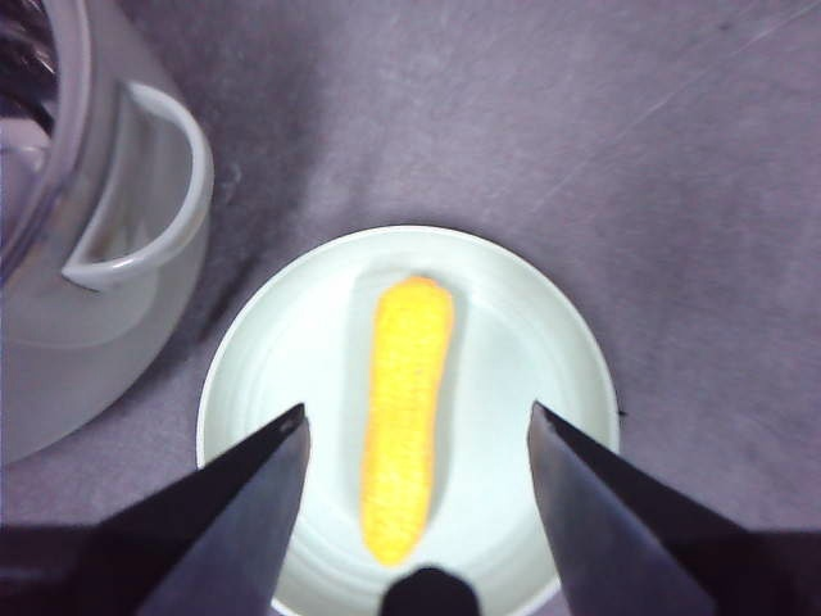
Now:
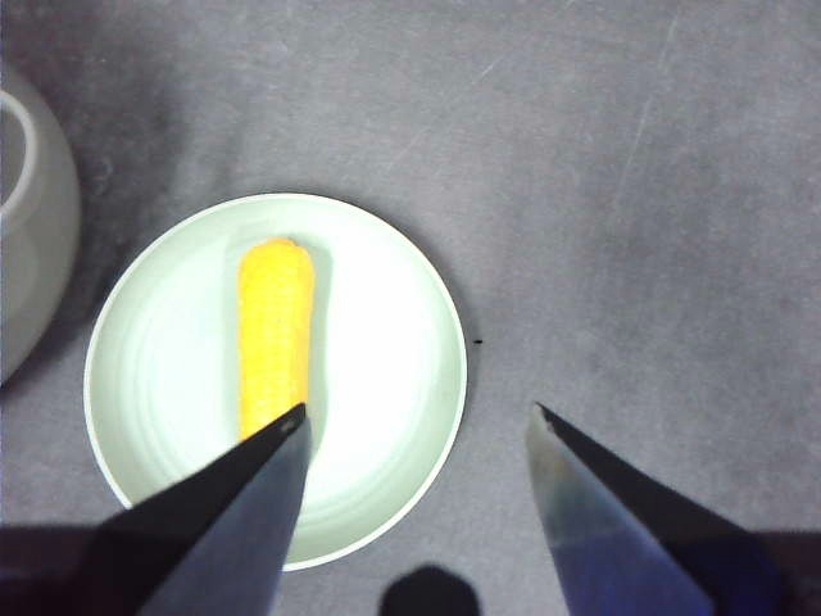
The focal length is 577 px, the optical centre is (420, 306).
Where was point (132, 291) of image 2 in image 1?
[258, 318]
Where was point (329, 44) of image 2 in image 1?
[483, 60]
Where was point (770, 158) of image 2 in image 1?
out of view
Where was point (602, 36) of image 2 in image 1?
[787, 80]
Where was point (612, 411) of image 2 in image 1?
[768, 512]
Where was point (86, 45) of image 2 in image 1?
[223, 36]
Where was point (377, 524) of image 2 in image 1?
[503, 615]
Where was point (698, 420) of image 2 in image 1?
out of view
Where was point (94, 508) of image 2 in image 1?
hidden
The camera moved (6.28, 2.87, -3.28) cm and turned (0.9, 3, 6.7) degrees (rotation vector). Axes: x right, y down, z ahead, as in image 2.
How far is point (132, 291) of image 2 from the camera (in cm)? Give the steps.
In image 1: (258, 318)
Lens distortion: small
Corrected for the turn = (258, 318) rotated by (-0.9, -3, -6.7) degrees = (228, 348)
Parallax in x = 228 - 132 = 96 px
Pixels from centre = 228 - 420 = -192 px
Depth = (focal length × move right - pixels from centre × move ahead) / parallax = (577 × 6.28 - (-192) × (-3.28)) / 96 = (3623.56 - 629.76) / 96 = 2993.8 / 96 = 31.2 cm
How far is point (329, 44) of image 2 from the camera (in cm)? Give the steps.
In image 1: (483, 60)
Lens distortion: small
Corrected for the turn = (483, 60) rotated by (-0.9, -3, -6.7) degrees = (424, 68)
Parallax in x = 424 - 329 = 95 px
Pixels from centre = 424 - 420 = 4 px
Depth = (focal length × move right - pixels from centre × move ahead) / parallax = (577 × 6.28 - 4 × (-3.28)) / 95 = (3623.56 - (-13.12)) / 95 = 3636.68 / 95 = 38.3 cm
